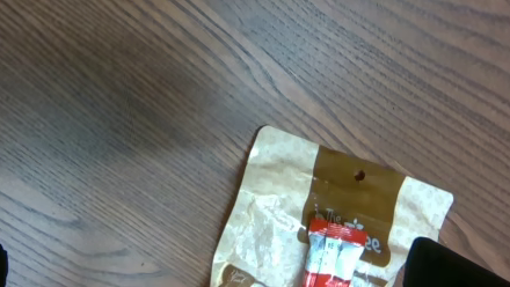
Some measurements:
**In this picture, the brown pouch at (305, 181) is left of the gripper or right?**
right

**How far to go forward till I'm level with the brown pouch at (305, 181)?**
138 millimeters

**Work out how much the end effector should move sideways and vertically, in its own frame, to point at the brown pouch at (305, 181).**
right: 71 millimeters; down: 70 millimeters

